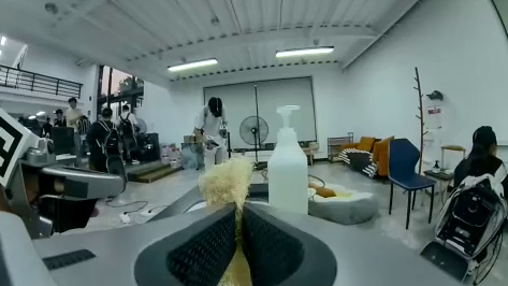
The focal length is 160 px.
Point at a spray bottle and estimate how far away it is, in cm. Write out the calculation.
Pixel: (288, 170)
Edge pixels: (270, 159), (306, 159)
Size in the image = 306 − 270 = 36 px
Actual size ≈ 6.1 cm
Depth = focal length × actual size ÷ size in the image = 160 × 6.1 ÷ 36 = 27.1 cm
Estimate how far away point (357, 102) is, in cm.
365.8
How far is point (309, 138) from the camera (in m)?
4.496
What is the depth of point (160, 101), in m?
5.126
